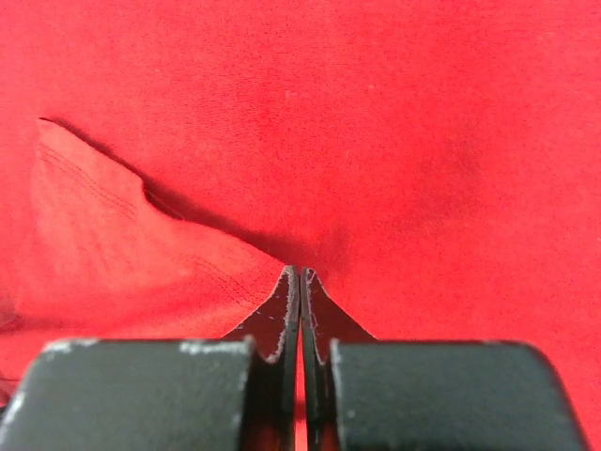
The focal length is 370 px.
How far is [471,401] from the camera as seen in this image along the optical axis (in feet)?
0.10

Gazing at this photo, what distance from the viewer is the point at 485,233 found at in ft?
0.45

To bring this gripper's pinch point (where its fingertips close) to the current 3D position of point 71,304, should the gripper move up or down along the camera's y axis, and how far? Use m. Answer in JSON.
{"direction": "down", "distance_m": 0.026}

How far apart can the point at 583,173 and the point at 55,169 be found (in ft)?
0.80

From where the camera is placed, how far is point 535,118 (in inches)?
4.89

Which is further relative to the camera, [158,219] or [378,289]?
[158,219]

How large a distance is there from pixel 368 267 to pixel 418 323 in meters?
0.03

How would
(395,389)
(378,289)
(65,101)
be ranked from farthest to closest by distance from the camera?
(65,101)
(378,289)
(395,389)

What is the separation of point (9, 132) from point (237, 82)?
16.4 centimetres

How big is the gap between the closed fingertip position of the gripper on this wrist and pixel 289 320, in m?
0.06

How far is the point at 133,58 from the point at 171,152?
0.166ft

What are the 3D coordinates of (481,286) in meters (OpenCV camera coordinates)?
(0.067, 0.022, 0.139)

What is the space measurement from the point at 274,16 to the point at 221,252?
10.4cm

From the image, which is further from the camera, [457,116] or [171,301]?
[171,301]

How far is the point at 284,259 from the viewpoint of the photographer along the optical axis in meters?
0.16

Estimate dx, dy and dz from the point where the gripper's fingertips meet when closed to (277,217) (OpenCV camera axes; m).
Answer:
(-0.010, -0.025, 0.013)

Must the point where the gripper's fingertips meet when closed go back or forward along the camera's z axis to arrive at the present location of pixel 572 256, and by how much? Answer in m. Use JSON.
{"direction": "back", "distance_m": 0.022}

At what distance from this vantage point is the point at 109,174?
0.19m

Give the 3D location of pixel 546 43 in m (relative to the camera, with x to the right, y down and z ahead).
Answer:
(0.079, -0.061, 0.119)

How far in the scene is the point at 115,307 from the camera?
0.677 feet

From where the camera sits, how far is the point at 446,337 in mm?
147

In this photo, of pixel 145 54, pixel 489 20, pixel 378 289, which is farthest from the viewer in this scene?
pixel 145 54

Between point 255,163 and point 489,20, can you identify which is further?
point 255,163

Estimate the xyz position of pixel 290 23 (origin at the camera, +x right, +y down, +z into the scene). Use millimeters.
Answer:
(-6, -83, 148)

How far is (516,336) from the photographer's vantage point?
0.455 feet

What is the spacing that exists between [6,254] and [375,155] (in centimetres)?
25.1

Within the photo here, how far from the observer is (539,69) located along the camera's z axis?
0.12 m
